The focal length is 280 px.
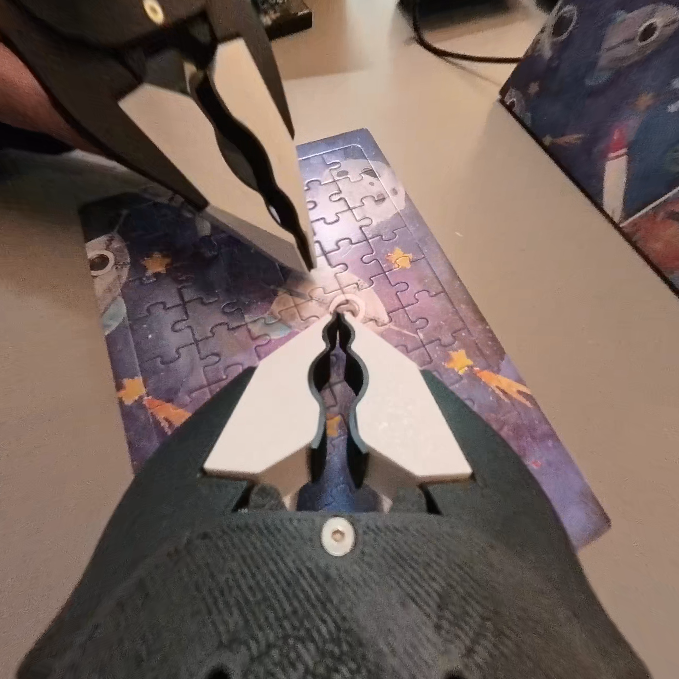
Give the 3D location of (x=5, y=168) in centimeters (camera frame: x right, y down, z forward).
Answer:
(-23.7, -12.1, 20.2)

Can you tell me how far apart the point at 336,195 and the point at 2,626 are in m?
0.287

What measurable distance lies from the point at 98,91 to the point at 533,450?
0.251 m

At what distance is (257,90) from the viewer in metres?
0.132

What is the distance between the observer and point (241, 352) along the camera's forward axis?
169 mm

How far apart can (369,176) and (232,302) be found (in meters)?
0.139

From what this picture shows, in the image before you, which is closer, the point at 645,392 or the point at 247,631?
the point at 247,631

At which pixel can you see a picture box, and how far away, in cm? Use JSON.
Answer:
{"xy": [606, 110], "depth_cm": 19.5}

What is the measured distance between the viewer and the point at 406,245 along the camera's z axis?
19.8cm

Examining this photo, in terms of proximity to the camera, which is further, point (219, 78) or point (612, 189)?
point (612, 189)

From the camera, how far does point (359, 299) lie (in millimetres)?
184

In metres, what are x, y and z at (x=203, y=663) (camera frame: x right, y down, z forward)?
(-0.018, 0.043, 0.037)

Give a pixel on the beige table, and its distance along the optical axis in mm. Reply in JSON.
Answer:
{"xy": [477, 184], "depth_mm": 219}

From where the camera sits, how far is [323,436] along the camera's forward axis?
7.5 centimetres

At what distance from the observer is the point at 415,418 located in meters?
0.077

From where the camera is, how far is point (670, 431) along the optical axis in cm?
16.8

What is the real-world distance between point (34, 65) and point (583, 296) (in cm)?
28.6

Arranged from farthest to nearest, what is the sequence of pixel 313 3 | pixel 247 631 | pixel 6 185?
pixel 313 3
pixel 6 185
pixel 247 631

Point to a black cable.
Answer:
(470,58)

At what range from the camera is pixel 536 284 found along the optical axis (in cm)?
19.4
